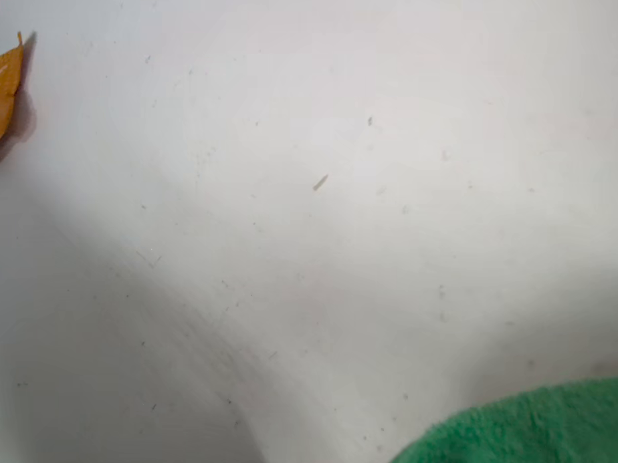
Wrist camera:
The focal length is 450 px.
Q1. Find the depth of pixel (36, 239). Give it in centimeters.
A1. Approx. 30.2 centimeters

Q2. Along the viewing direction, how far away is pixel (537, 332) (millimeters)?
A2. Approx. 122 millimeters

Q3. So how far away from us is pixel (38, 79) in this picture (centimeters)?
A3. Approx. 35.6 centimeters

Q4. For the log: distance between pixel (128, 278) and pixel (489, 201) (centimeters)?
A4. Approx. 17.8 centimeters

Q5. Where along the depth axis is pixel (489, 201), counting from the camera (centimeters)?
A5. Approx. 13.8 centimeters

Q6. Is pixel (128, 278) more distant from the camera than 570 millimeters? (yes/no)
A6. No

